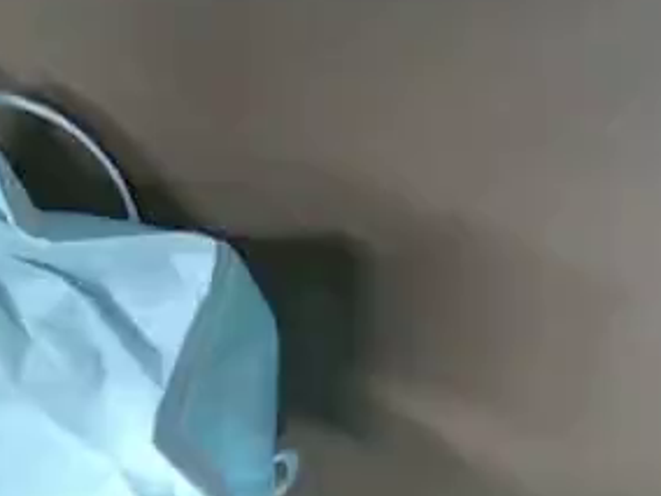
Query: Can you tell me which is farther away, the point at (617, 101) or the point at (145, 136)? Tell me briefly.
Result: The point at (145, 136) is further away.
Query: Can you tell me which is farther away, the point at (324, 10) or the point at (329, 303)? Tell me briefly.
Result: The point at (329, 303) is further away.
Query: Can you tell me which is farther away, the point at (8, 313) or the point at (352, 45)? Tell me briefly.
Result: The point at (8, 313) is further away.
Query: Depth reading at the point at (75, 108)? Roughly is fine. Tell me briefly.
Result: The depth is 20 cm.
Query: Work out how far the point at (145, 136) is from the point at (617, 101). Roughly is fine. Tell me briefly.
Result: My estimate is 10 cm.
